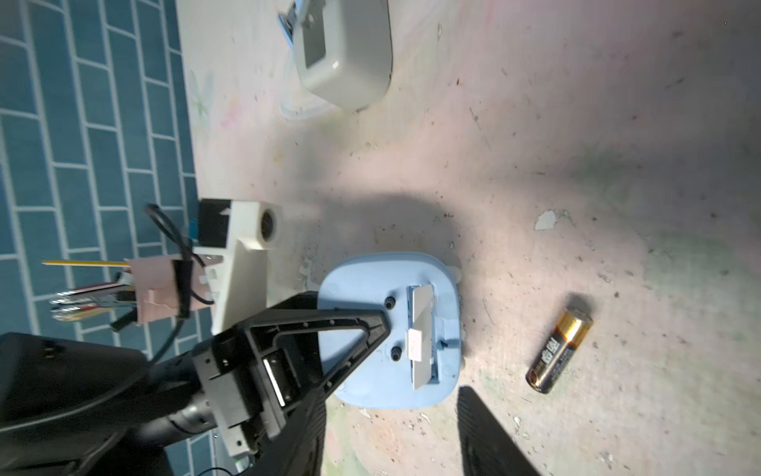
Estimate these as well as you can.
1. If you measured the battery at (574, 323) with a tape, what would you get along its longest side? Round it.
2 inches
